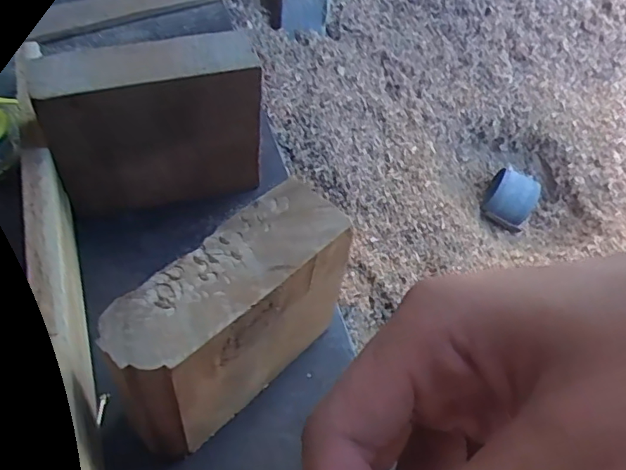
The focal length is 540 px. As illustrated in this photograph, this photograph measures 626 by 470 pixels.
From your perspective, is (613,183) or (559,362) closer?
(559,362)

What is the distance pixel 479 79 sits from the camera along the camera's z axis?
1524 mm

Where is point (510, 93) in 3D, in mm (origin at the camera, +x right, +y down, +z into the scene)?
(555, -398, 1523)

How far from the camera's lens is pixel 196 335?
0.188 meters

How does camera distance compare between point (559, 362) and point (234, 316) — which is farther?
point (234, 316)

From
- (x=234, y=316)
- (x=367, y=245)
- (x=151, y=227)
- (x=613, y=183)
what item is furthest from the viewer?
(x=613, y=183)

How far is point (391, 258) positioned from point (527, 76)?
0.717m

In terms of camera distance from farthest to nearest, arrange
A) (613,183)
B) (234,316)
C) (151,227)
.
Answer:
(613,183)
(151,227)
(234,316)

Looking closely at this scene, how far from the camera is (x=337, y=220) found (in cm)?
22.6

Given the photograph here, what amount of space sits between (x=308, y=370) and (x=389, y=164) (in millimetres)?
1142

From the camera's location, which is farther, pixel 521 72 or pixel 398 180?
pixel 521 72

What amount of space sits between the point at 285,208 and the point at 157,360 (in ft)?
0.270

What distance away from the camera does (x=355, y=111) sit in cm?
140.0

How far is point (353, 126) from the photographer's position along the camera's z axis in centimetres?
138.1

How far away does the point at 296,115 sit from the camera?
1330mm

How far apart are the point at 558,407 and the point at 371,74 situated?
1.410 metres

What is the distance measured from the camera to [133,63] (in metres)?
0.272

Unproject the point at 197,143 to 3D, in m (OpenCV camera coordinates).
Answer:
(-0.066, -0.053, 0.313)

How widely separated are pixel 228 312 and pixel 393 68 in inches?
54.74

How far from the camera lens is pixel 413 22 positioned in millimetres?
1548

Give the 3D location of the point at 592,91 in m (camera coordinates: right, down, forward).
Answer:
(0.835, -0.430, 1.618)

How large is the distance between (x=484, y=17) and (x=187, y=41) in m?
1.456

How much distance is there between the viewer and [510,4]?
1.566 meters
